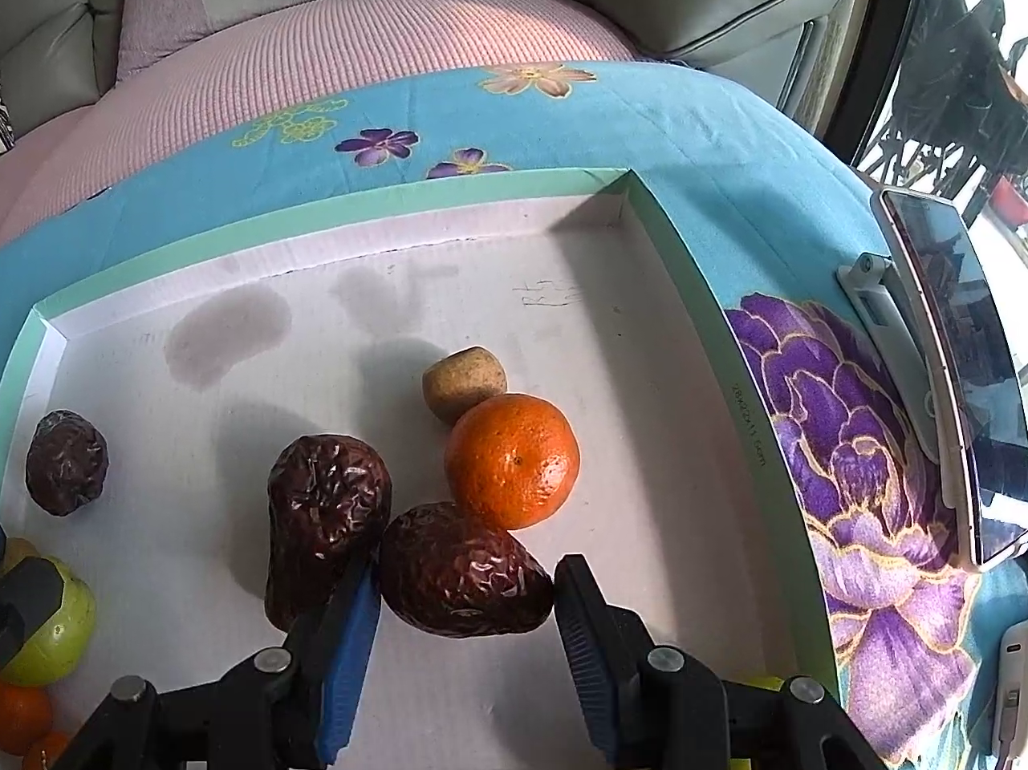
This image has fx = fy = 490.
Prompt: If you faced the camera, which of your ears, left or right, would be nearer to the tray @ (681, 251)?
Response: Left.

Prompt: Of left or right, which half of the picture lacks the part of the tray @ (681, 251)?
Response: Left.

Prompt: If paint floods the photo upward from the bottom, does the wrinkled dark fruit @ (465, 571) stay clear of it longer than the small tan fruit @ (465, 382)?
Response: No.

